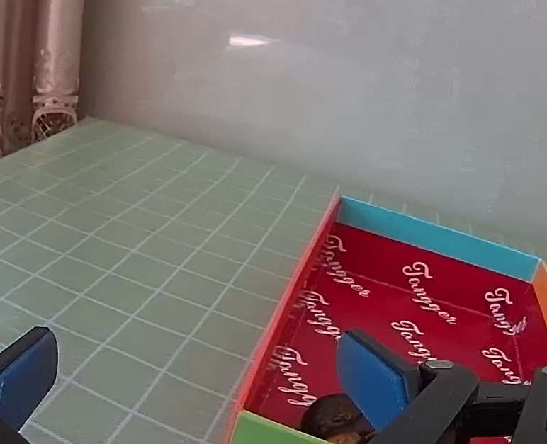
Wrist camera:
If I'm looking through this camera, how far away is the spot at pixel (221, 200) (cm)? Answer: 48.4
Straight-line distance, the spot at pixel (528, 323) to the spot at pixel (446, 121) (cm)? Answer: 29.6
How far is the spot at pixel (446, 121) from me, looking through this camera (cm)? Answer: 57.6
